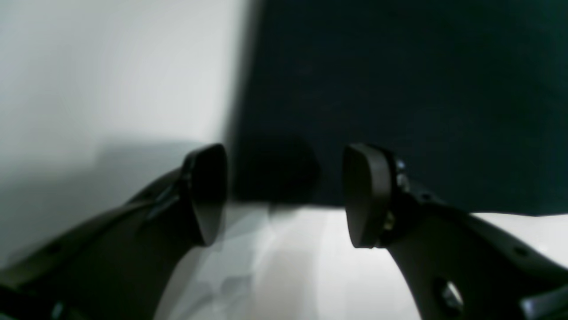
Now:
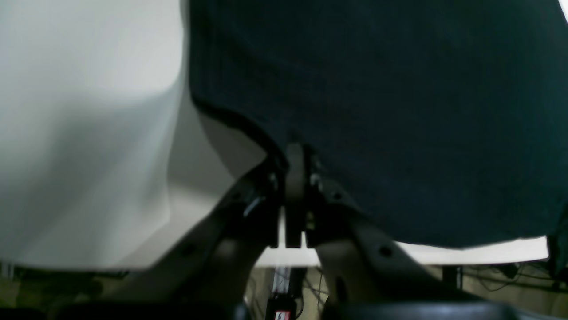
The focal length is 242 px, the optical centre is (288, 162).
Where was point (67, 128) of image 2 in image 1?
[42, 195]
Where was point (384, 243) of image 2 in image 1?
on the gripper
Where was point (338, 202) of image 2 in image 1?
on the gripper
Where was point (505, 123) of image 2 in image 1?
out of view
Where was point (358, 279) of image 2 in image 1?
on the gripper
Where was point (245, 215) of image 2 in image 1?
on the gripper
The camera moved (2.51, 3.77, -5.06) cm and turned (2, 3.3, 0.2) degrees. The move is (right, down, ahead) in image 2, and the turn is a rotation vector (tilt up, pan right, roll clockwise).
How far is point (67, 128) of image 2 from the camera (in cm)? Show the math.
In image 1: (42, 195)
Lens distortion: small
With the camera's turn undone = (42, 195) rotated by (-2, -3.3, -0.2) degrees = (10, 207)
Disparity in y = 207 - 128 = 79 px
Pixels from centre = 207 - 162 = 45 px
Depth = (focal length · move down - pixels from centre · move ahead) / disparity = (242 · 3.77 - 45 · (-5.06)) / 79 = (912.34 - (-227.7)) / 79 = 1140.04 / 79 = 14.4 cm
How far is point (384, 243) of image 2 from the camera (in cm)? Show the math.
In image 1: it moves with the camera, so can't triangulate
Estimated depth ≈ 6.5 cm
